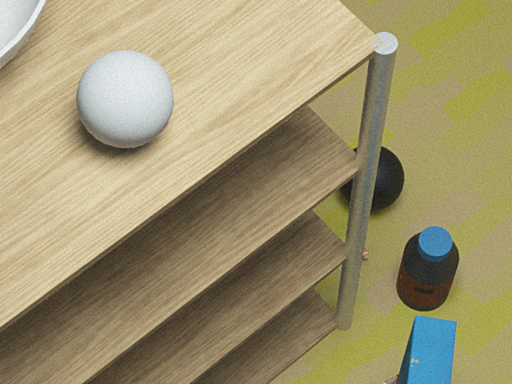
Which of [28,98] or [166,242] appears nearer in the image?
[28,98]

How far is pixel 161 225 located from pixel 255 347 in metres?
0.320

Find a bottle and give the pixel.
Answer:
(427, 270)

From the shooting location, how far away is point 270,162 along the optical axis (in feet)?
3.018

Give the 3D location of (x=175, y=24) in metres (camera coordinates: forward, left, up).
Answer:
(0.788, 0.051, 0.105)

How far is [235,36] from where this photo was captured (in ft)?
2.570

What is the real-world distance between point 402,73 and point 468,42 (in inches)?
3.29

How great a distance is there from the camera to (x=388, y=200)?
121.8 cm

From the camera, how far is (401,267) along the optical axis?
1.174 meters

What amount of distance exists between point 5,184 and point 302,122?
27.4 cm

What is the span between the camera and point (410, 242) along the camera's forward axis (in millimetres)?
1153

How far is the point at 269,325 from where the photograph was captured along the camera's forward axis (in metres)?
1.196

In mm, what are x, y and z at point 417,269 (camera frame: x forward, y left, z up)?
(1141, -147, -70)

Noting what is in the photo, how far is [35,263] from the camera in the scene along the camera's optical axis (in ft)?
2.339

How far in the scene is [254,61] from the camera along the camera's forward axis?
0.775m

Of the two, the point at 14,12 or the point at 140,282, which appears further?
the point at 140,282

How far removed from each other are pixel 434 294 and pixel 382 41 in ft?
1.447
